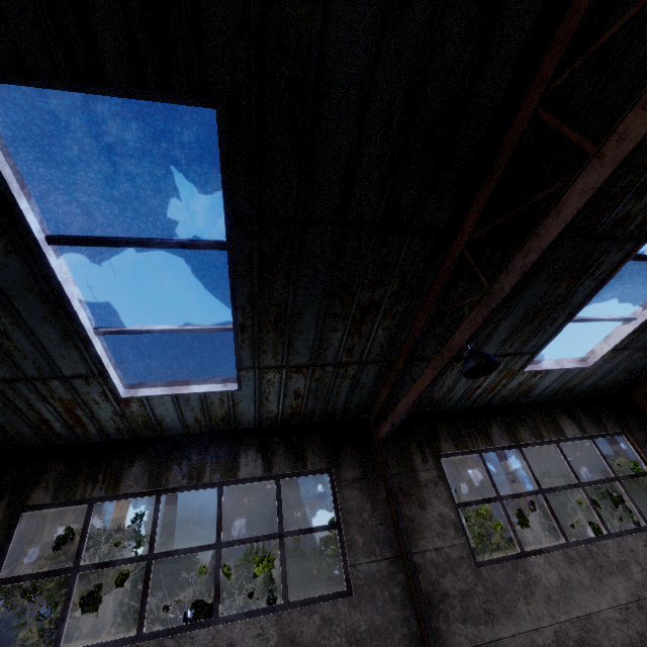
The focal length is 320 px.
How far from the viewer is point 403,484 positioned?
22.3 feet

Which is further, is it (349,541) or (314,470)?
(314,470)

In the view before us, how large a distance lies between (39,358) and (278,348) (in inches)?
131

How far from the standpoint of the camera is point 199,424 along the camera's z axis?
6547 mm

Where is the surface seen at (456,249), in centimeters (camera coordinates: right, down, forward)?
(175, -98, 425)

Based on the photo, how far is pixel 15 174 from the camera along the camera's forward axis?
119 inches

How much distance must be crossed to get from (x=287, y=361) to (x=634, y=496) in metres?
47.8

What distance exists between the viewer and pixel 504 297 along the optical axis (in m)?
3.45

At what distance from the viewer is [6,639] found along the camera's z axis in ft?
201

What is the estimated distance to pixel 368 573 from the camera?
5.75m

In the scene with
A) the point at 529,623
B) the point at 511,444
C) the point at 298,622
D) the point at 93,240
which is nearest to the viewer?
the point at 93,240

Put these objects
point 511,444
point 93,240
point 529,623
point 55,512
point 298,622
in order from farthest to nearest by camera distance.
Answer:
point 55,512, point 511,444, point 529,623, point 298,622, point 93,240

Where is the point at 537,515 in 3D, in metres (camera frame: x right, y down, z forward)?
(22.14, 19.84, 33.50)

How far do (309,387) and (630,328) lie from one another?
6.81 m

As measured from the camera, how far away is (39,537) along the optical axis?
74.9 m

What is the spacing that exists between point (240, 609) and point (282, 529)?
20.7 metres

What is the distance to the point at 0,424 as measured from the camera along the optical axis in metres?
5.44

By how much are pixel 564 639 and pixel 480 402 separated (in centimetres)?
431

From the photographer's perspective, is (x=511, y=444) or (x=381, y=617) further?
(x=511, y=444)

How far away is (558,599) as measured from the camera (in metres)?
5.96

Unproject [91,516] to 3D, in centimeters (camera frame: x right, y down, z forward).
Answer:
(-406, 337, 567)

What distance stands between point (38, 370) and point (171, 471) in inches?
115

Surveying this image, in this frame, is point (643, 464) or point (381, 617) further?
point (643, 464)
